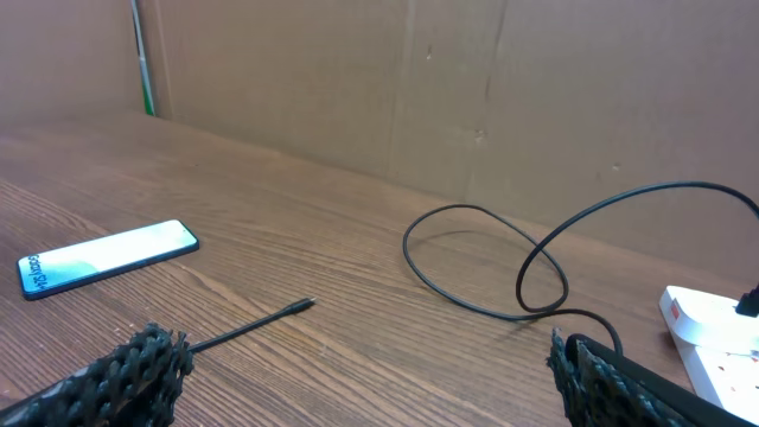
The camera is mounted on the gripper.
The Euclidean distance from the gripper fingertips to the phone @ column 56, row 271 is 0.42 meters.
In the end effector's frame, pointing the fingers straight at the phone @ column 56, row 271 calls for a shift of 0.32 meters left and 0.14 meters down.
